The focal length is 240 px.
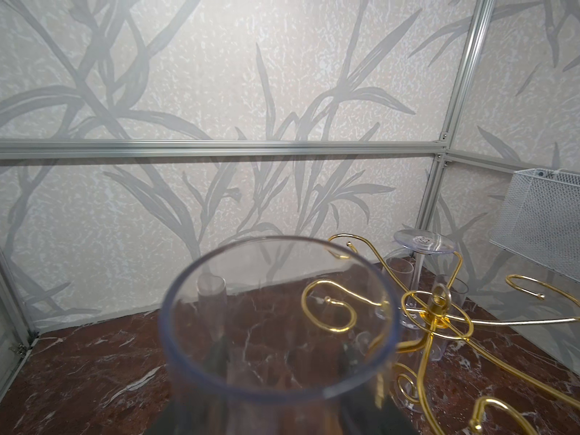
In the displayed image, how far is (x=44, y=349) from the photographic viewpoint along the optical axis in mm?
510

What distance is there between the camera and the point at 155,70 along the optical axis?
48.6cm

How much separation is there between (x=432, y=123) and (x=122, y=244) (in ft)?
3.169

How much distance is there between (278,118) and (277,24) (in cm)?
18.3

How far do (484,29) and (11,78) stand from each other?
3.671ft

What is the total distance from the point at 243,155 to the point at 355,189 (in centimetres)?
37.9

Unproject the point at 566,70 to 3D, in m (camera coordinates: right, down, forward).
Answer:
(0.638, -0.319, 0.580)

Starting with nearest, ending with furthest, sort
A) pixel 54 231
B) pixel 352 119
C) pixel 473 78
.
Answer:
pixel 54 231, pixel 352 119, pixel 473 78

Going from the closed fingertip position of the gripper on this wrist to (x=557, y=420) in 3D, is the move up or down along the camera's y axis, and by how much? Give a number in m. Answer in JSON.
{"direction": "down", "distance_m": 0.300}

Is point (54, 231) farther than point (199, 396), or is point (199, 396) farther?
point (54, 231)

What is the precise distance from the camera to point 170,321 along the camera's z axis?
9.1 cm

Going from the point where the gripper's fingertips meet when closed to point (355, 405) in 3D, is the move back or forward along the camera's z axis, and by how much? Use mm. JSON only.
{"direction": "back", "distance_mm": 22}

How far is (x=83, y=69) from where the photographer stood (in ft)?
1.454

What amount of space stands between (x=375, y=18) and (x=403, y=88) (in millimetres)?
195

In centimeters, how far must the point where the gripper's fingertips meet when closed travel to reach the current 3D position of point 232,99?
57.4

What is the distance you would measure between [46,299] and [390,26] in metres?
1.056

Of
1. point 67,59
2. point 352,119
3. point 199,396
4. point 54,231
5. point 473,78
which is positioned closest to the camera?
point 199,396

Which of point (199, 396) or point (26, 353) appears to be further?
point (26, 353)

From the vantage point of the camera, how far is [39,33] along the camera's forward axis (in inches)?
15.93

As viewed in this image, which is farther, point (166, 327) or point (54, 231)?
point (54, 231)

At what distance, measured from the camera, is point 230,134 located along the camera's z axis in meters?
0.589

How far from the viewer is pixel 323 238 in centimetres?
81.7

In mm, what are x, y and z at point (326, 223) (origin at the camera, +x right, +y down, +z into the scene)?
(119, 17, 799)

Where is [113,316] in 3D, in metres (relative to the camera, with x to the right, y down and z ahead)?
(-0.447, 0.234, 0.604)

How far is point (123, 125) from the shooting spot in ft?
1.637

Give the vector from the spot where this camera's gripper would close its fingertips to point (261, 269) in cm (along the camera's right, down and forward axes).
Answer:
(-1.3, -2.2, 5.0)

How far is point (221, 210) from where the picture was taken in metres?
0.648
